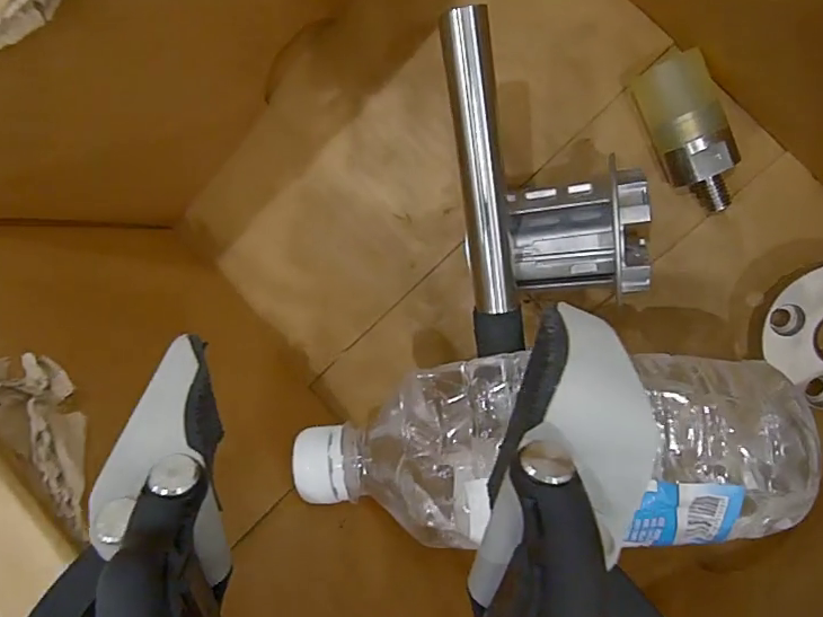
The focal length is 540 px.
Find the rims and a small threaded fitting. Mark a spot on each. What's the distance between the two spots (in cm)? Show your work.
Rims: pixel (786, 351), depth ≈ 19.7 cm
Small threaded fitting: pixel (687, 119), depth ≈ 19.8 cm
Difference across the image ≈ 9.6 cm
Depth difference = 19.8 - 19.7 = 0.1 cm
Distance = √(difference across the image² + depth difference²) = √(9.6² + 0.1²) = 9.6 cm
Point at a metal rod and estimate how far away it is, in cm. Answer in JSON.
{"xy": [472, 148], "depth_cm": 19.2}
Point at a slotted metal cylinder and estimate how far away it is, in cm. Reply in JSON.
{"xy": [574, 237], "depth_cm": 19.8}
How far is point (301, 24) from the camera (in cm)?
23.6
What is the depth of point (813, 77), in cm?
15.9
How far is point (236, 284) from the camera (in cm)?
29.3
